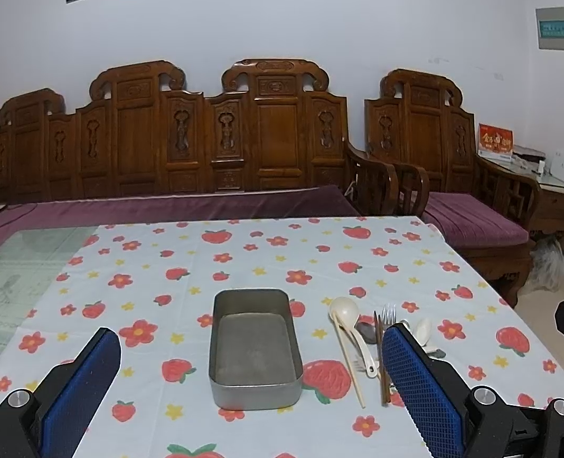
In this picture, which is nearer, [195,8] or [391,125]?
[195,8]

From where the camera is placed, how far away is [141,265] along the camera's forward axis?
27.53 inches

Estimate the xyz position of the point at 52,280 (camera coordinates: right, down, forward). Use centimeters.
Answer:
(-53.6, 12.0, 61.5)

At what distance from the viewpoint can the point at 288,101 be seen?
4.946 feet

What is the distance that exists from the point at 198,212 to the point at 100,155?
0.686m

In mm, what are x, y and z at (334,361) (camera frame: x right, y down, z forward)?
(83, 203, 468)

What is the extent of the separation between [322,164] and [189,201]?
0.661 metres

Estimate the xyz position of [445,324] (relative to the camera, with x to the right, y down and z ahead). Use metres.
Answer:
(0.311, 0.176, 0.538)

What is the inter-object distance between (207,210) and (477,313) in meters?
1.060

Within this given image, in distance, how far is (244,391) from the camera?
362mm

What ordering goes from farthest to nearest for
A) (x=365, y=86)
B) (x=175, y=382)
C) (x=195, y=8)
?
(x=365, y=86) → (x=195, y=8) → (x=175, y=382)

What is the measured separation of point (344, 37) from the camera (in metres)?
1.436

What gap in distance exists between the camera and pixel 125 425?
332 millimetres

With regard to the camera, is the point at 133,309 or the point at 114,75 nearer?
the point at 133,309

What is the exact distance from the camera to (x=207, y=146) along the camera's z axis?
150.9 centimetres

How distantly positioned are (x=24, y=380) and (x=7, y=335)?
0.147 metres

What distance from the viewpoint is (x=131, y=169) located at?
1.482m

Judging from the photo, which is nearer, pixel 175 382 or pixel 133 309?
pixel 175 382

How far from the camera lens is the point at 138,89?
1.405 meters

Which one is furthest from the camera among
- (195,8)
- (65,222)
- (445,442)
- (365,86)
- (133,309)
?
(365,86)

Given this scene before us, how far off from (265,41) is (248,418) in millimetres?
1575

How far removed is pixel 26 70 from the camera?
1274 millimetres

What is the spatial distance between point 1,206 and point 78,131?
66.9 centimetres
